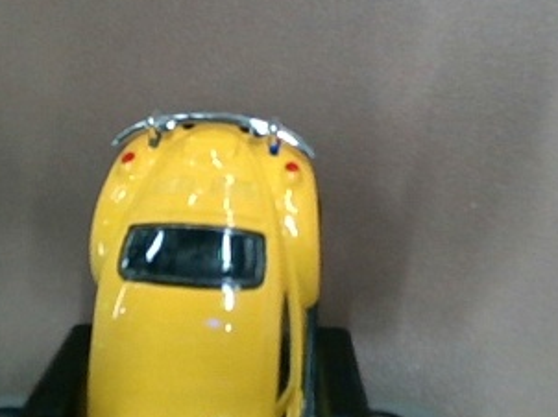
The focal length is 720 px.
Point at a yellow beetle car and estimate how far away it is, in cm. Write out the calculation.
Pixel: (206, 220)
Endpoints: (92, 328), (310, 334)
Size in the image = sqrt((310 - 92)^2 + (334 - 328)^2) = 218 px
Physical size: about 4.1 cm
Distance from the camera = focal length * physical size / size in the image = 720 * 4.1 / 218 = 13.5 cm
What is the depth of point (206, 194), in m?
0.134
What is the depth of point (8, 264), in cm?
16.1
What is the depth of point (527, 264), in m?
0.151
